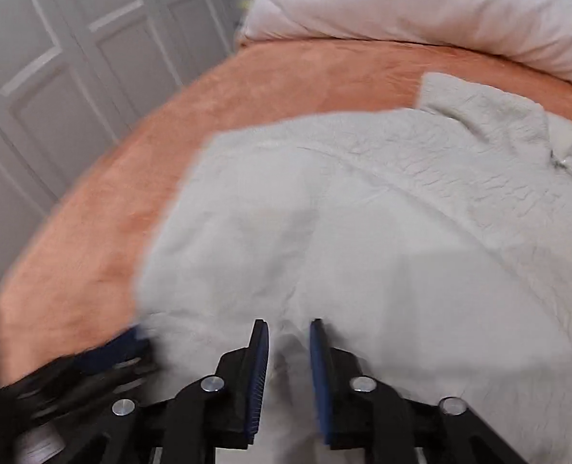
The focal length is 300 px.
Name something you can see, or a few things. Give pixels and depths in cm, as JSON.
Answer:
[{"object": "orange cover", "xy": [107, 208], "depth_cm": 31.8}, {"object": "jacket", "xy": [386, 227], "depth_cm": 15.3}]

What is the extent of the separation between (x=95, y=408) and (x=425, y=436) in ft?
0.45

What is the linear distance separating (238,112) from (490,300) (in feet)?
1.21

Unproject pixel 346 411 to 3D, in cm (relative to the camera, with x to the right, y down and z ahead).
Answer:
(1.6, 4.8, 6.8)

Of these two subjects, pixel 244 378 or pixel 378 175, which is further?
pixel 378 175

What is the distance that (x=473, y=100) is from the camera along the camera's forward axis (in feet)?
0.63

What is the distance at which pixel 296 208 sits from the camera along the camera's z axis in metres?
0.18

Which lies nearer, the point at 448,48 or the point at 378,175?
the point at 378,175

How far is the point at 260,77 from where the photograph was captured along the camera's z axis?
0.46 meters

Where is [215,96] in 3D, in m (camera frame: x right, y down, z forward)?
(-0.117, -0.227, 0.449)

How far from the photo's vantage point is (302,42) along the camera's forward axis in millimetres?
566

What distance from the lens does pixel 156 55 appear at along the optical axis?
968mm

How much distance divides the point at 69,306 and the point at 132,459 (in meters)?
0.25

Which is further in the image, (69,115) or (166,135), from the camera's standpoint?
(69,115)

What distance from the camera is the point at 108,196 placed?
336 millimetres

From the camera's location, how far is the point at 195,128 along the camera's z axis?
38.2cm

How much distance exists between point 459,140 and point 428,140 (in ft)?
0.08

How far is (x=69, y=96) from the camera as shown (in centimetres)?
72.7
